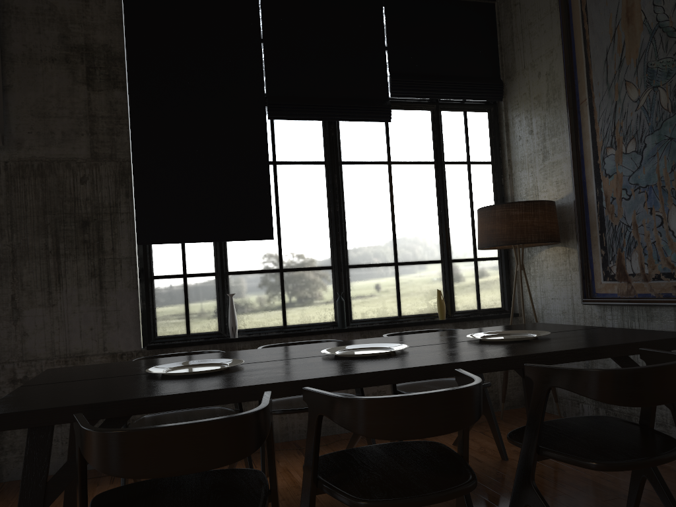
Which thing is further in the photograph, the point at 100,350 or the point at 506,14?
the point at 506,14

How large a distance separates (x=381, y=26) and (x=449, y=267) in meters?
2.55

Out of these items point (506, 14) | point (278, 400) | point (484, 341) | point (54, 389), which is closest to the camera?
point (54, 389)

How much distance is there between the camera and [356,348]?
3.68m

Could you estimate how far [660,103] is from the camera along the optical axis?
433 centimetres

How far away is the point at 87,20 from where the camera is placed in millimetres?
5088

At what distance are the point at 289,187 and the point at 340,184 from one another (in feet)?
1.70

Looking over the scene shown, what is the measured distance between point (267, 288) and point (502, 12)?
3.87 meters

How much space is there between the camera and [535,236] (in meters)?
5.17

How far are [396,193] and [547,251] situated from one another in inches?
63.1

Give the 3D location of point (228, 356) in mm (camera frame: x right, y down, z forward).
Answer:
(-719, 548, 3827)

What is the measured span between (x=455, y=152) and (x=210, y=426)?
4.90 meters

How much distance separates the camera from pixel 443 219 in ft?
20.0

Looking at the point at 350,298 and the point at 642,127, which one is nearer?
the point at 642,127

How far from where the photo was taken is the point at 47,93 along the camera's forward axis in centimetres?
497

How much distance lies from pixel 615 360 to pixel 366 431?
1825 millimetres

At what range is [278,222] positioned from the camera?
561 centimetres

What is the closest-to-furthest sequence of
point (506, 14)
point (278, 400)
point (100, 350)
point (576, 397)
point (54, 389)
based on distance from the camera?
point (54, 389) < point (278, 400) < point (100, 350) < point (576, 397) < point (506, 14)

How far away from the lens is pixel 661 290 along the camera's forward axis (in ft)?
14.5

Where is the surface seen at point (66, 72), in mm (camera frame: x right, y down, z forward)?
(-2332, -1717, 5022)

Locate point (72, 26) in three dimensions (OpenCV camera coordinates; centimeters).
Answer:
(-229, -213, 505)

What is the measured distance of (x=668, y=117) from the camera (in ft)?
14.0
